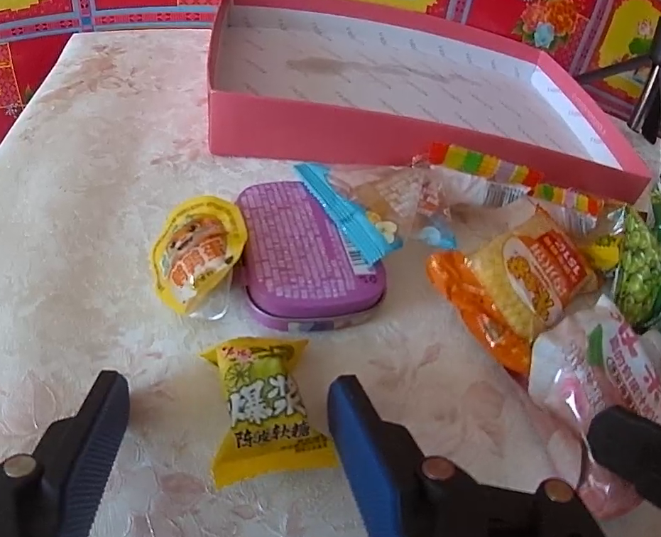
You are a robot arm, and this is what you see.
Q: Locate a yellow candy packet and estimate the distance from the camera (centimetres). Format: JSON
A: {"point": [268, 410], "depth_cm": 11}
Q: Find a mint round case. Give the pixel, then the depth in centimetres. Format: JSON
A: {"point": null, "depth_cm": null}
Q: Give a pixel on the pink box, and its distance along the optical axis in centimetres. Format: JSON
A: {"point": [385, 137], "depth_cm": 19}
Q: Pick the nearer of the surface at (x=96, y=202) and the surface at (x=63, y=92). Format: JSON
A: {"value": "surface at (x=96, y=202)"}
